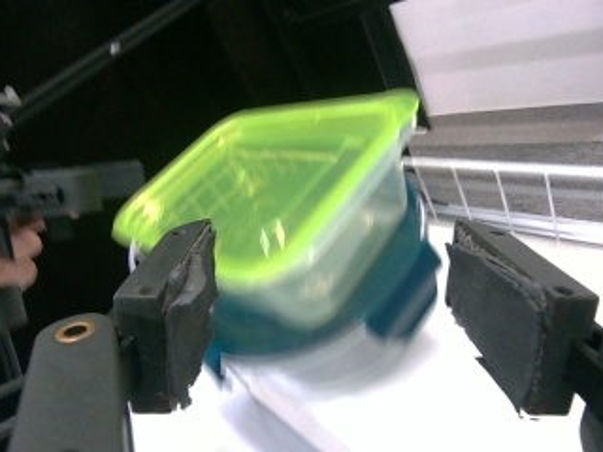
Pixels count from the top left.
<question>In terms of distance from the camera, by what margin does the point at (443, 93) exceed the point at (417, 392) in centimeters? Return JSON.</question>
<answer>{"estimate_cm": 53.6}</answer>
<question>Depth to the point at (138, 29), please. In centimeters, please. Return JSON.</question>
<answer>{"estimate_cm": 102.4}</answer>
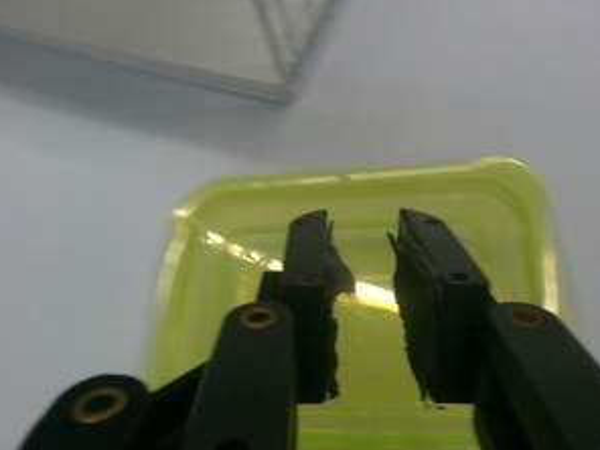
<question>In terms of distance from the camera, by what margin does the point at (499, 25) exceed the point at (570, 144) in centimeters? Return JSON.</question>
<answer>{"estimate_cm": 3.8}</answer>
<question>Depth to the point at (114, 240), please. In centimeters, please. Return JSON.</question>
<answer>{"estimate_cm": 26.3}</answer>
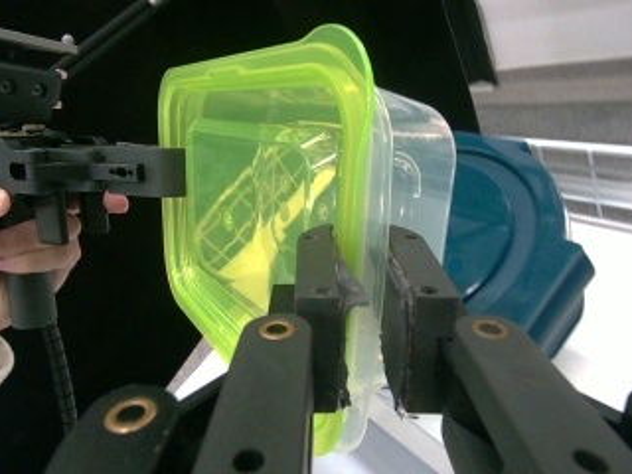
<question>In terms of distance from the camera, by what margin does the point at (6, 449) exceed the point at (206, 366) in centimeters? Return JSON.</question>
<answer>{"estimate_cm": 46.0}</answer>
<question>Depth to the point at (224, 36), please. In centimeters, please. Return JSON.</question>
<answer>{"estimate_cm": 109.8}</answer>
